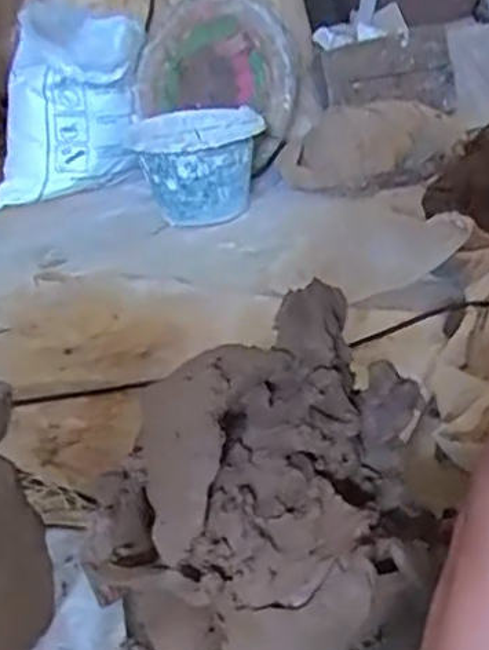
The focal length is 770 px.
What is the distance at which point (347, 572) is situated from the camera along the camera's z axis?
1.630 ft

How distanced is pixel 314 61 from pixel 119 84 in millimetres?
389

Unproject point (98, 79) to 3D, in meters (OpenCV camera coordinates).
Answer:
(-0.284, -0.477, 1.579)

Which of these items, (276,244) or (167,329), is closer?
(167,329)

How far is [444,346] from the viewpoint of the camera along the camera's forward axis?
3.017 feet

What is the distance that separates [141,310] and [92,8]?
987 millimetres

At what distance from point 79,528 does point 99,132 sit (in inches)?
43.61

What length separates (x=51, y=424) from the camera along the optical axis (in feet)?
2.911

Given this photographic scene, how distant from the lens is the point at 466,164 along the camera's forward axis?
1.067 metres

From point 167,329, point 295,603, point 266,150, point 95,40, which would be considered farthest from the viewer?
point 95,40

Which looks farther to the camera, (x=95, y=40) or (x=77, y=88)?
(x=95, y=40)

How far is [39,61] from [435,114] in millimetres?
788

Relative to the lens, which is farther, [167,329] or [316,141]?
[316,141]

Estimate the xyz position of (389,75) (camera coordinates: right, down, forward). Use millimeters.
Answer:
(296, -507, 1622)

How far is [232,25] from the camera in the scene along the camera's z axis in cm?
153.3

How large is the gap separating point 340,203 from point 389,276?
0.439 meters

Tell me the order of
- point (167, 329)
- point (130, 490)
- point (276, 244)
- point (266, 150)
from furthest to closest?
point (266, 150) > point (276, 244) > point (167, 329) > point (130, 490)

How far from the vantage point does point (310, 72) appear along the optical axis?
1.569 m

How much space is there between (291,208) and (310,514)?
977mm

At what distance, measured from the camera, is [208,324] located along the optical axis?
105.2 cm

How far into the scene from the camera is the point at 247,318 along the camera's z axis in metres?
1.067

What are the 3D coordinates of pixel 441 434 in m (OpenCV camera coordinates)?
(0.184, 0.102, 0.709)

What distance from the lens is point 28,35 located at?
1558 mm
